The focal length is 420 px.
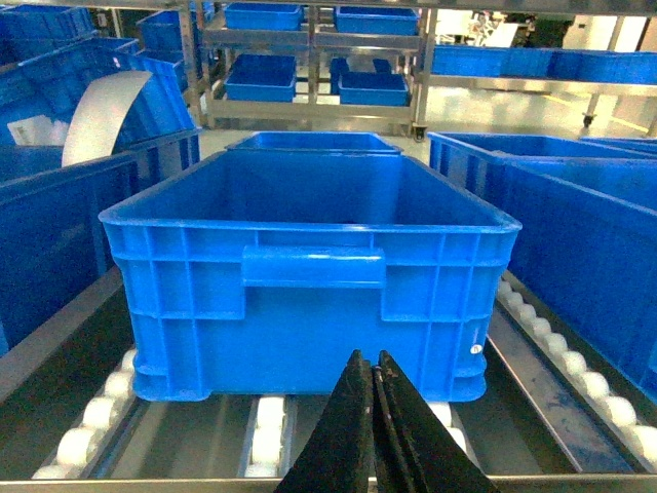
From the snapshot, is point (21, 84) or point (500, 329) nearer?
point (500, 329)

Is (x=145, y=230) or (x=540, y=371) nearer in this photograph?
(x=145, y=230)

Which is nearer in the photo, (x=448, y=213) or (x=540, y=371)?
(x=540, y=371)

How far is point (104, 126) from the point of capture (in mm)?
609

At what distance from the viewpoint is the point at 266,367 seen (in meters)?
0.351

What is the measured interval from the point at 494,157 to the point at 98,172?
60.7 centimetres

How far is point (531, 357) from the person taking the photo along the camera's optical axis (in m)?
0.403

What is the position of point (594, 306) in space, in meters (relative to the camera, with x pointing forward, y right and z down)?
(0.453, 0.284, 0.055)

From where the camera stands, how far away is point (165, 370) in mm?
343

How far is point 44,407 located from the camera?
14.53 inches

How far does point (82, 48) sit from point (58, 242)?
1.325ft

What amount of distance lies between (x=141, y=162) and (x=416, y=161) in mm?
480

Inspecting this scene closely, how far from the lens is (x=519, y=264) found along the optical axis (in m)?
0.628

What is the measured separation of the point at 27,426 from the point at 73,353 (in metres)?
0.085

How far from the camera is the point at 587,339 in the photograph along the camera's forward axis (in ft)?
1.517

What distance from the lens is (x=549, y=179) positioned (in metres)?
0.537

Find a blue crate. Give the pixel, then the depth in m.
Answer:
(308, 267), 0.295 m

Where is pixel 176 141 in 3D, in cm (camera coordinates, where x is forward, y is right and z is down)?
(89.4, -34.9, -25.1)
